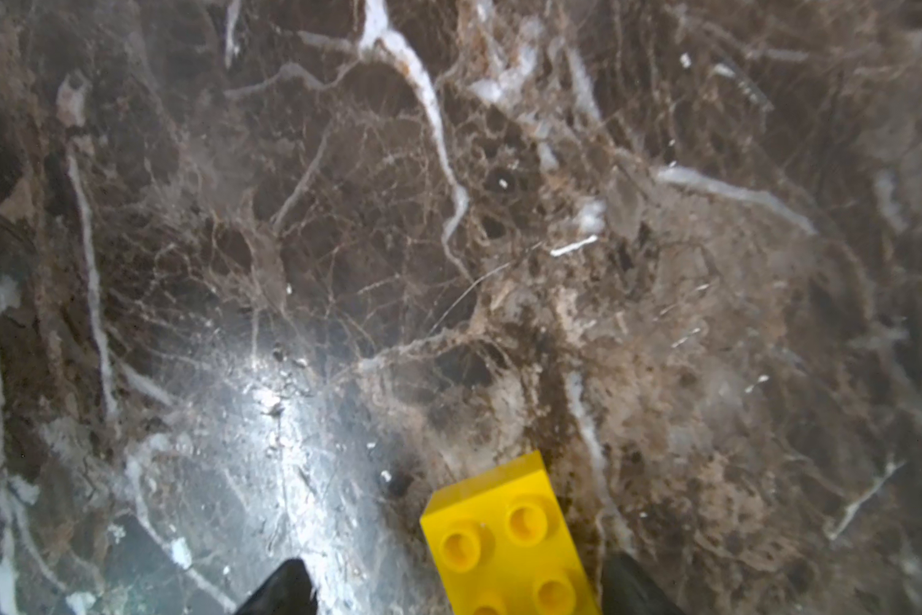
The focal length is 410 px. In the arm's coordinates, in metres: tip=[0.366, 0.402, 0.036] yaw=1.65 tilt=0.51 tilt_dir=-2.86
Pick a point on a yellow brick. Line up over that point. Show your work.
Yellow brick: pixel (519, 590)
Spot straight below the gripper: (458, 580)
Error right in the picture ≈ 0.014 m
Error up in the picture ≈ 0.000 m
Picture right, in the arm's axes = (cos(yaw), sin(yaw)) = (cos(1.65), sin(1.65)) = (-0.079, 0.997)
Picture up, in the arm's axes = (-sin(yaw), cos(yaw)) = (-0.997, -0.079)
Move = error right × picture right + error up × picture up = 0.014 × (-0.079, 0.997) + 0.000 × (-0.997, -0.079) = (-0.001, 0.014) m
New position = tip + move = (0.366, 0.402) + (-0.001, 0.014) = (0.365, 0.416) m
Length of the move = √((-0.001)² + 0.014²) = 0.014 m
Already lined up (within 0.02 m)? 0.014 < 0.02, so yes
